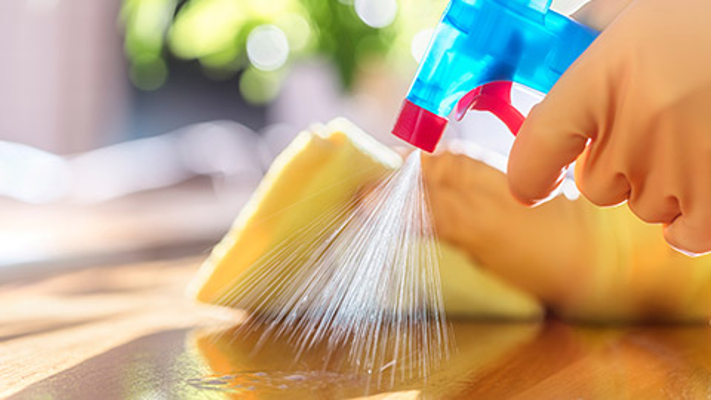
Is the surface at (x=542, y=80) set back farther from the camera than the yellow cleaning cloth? No
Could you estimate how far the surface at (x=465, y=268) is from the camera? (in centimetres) 66.7 centimeters
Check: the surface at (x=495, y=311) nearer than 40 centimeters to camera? No
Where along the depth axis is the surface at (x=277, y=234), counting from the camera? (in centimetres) 65.3 centimeters
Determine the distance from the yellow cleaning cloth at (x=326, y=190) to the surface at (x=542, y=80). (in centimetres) 14.7 centimeters
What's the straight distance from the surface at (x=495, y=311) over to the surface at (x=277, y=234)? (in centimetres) 11.4 centimeters
